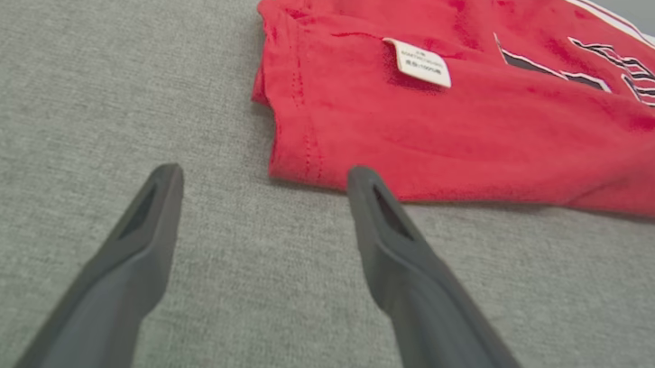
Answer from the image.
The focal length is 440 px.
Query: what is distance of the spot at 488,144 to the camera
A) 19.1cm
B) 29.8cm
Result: A
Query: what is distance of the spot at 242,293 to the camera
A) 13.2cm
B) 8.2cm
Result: A
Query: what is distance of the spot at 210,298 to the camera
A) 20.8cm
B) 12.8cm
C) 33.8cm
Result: B
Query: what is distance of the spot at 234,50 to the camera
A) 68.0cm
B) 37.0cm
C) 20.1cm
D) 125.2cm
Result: C
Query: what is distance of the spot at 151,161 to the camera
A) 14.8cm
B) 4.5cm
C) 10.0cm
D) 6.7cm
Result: A
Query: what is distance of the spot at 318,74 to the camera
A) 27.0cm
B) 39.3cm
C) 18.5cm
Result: C
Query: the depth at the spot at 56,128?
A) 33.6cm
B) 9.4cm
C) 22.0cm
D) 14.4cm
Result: D
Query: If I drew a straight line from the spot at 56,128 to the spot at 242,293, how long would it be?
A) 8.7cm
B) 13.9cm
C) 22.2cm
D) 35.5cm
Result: A
